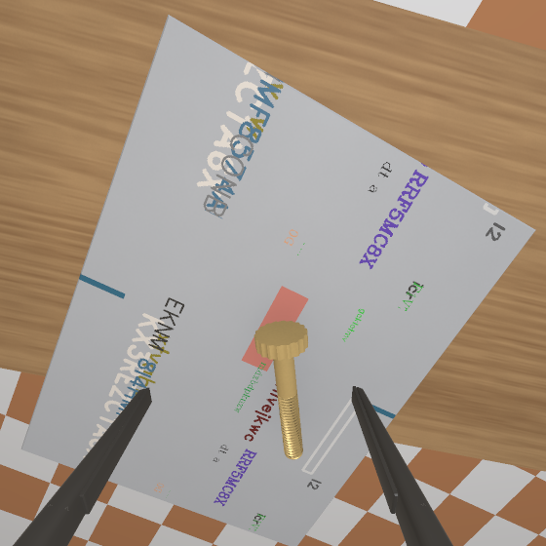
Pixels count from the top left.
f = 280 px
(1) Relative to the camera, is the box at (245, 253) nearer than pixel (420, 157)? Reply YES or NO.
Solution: YES
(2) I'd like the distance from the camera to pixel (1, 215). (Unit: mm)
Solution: 161mm or so.
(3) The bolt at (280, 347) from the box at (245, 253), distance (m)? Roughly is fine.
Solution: Best guess: 0.04m.
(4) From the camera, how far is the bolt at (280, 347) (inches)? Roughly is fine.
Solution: Roughly 4in.
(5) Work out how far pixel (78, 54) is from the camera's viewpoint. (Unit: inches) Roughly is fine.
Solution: About 5in from the camera.
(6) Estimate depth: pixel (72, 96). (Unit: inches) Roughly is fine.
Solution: I'd say 6in.
